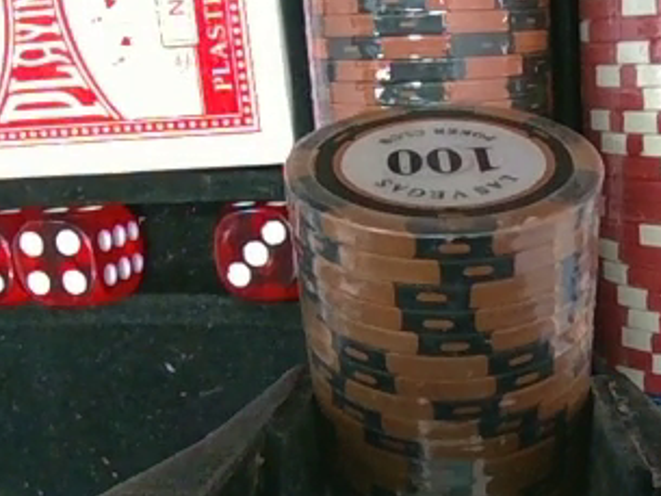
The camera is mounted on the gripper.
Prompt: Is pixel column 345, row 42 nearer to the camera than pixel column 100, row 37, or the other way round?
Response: pixel column 345, row 42

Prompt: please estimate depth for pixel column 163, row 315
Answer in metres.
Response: 0.192 m

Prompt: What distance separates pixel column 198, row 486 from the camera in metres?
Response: 0.097 m

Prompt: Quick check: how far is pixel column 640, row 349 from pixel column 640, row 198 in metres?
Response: 0.024 m

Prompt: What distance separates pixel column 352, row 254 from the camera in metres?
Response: 0.113 m

